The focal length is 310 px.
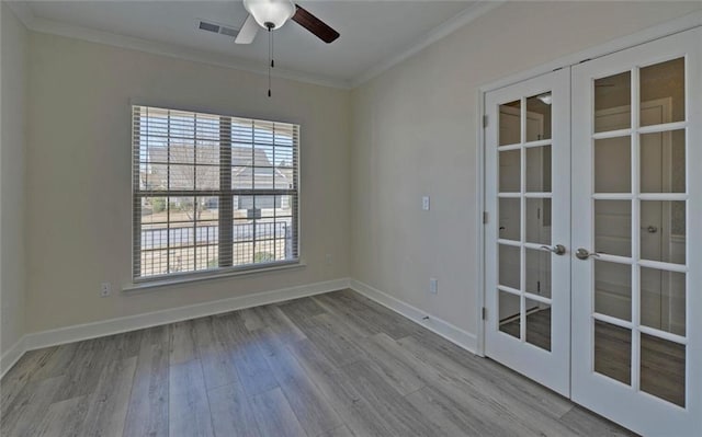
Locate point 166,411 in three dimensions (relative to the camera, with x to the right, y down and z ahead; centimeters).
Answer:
(-115, 120, 192)

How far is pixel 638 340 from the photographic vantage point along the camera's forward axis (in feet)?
5.66

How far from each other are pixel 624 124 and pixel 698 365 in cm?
130

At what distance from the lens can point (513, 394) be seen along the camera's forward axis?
206cm

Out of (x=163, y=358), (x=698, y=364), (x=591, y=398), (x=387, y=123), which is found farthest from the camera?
(x=387, y=123)

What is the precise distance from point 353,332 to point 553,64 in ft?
8.83

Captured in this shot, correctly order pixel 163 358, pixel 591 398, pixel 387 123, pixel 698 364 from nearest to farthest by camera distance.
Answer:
pixel 698 364
pixel 591 398
pixel 163 358
pixel 387 123

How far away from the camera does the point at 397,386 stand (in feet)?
7.12

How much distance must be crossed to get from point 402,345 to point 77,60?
12.8 feet

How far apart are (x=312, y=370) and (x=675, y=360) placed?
218 centimetres

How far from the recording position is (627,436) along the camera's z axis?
1702mm

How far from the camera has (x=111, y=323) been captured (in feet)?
9.79

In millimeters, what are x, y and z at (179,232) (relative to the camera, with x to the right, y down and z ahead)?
(-1834, 152, 3303)

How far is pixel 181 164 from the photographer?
129 inches

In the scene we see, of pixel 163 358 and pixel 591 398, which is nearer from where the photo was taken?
pixel 591 398

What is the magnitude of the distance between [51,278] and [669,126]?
4.61 metres

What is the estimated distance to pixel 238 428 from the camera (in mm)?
1776

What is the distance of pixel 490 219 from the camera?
2.49 metres

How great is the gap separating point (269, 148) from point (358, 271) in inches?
78.3

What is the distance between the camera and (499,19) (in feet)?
7.77

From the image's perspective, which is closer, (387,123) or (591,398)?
(591,398)

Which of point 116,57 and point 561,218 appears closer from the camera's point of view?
point 561,218

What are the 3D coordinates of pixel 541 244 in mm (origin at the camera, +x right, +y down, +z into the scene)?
(1339, 185, 2176)
